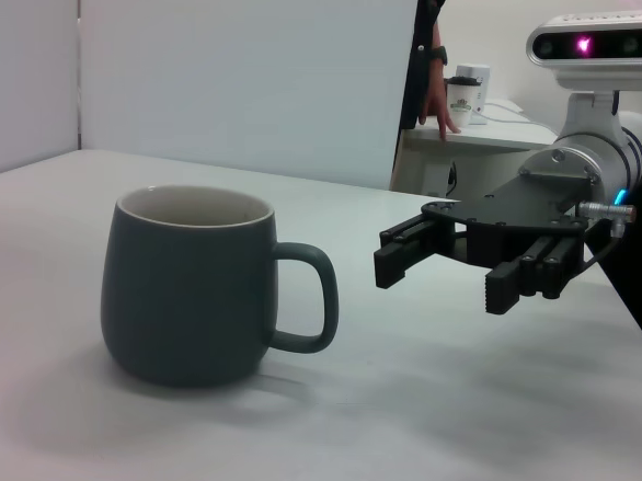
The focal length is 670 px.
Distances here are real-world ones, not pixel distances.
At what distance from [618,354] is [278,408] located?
23.9 centimetres

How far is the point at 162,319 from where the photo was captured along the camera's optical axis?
32.7 cm

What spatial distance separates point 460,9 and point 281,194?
1.19 m

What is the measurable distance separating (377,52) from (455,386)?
1.512 ft

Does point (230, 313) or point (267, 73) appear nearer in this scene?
point (230, 313)

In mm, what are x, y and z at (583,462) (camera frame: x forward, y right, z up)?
(320, 123, -105)

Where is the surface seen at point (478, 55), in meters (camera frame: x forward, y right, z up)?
(1.745, 0.406, 0.480)

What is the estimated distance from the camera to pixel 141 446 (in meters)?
0.29

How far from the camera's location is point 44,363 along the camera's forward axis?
1.150 ft

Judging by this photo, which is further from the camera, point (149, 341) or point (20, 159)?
point (20, 159)

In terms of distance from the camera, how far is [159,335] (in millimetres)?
330

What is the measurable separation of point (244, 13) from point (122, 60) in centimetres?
16.3

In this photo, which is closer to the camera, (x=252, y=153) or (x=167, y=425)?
(x=167, y=425)

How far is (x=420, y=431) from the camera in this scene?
12.97 inches

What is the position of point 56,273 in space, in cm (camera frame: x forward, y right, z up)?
(46.3, -18.4, -2.3)

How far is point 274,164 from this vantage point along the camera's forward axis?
795mm

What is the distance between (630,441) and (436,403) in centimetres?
9.7

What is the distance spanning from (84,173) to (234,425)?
0.50 m

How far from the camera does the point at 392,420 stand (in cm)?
33.5

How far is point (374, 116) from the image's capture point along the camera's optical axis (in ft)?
2.48

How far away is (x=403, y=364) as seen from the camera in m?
0.39
